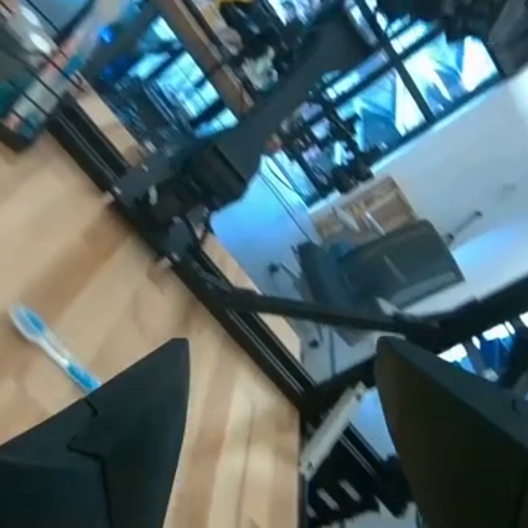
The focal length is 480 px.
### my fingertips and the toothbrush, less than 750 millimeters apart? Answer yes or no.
yes

